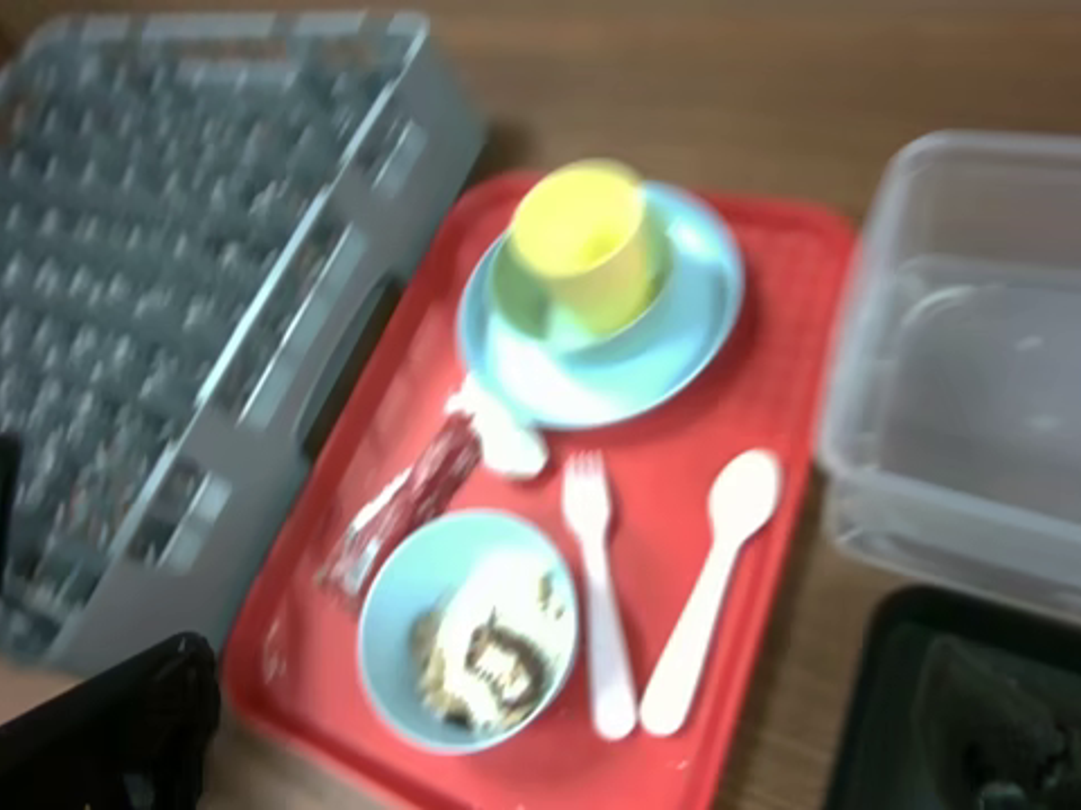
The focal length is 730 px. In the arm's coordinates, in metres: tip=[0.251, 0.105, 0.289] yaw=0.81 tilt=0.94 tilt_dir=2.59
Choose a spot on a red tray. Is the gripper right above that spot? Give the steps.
Red tray: pixel (746, 408)
Where the gripper would land: (731, 751)
Gap right in the image ≈ 0.024 m
Gap up in the image ≈ 0.182 m
Image right, in the arm's axes = (cos(yaw), sin(yaw)) = (cos(0.81), sin(0.81)) = (0.689, 0.724)
Image up, in the arm's axes = (-sin(yaw), cos(yaw)) = (-0.724, 0.689)
Move = gap right × image right + gap up × image up = 0.024 × (0.689, 0.724) + 0.182 × (-0.724, 0.689) = (-0.115, 0.143) m
Target = tip + move = (0.251, 0.105) + (-0.115, 0.143) = (0.136, 0.248) m
Distance to move = √((-0.115)² + 0.143²) = 0.184 m
Lined up (within 0.02 m)? 0.184 ≥ 0.02, so no
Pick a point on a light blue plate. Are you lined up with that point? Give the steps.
Light blue plate: pixel (591, 390)
Where the gripper would land: (731, 751)
Gap right in the image ≈ -0.069 m
Gap up in the image ≈ 0.205 m
Image right, in the arm's axes = (cos(yaw), sin(yaw)) = (cos(0.81), sin(0.81)) = (0.689, 0.724)
Image up, in the arm's axes = (-sin(yaw), cos(yaw)) = (-0.724, 0.689)
Move = gap right × image right + gap up × image up = -0.069 × (0.689, 0.724) + 0.205 × (-0.724, 0.689) = (-0.196, 0.091) m
Target = tip + move = (0.251, 0.105) + (-0.196, 0.091) = (0.055, 0.196) m
Distance to move = √((-0.196)² + 0.091²) = 0.216 m
Lined up (within 0.02 m)? 0.216 ≥ 0.02, so no
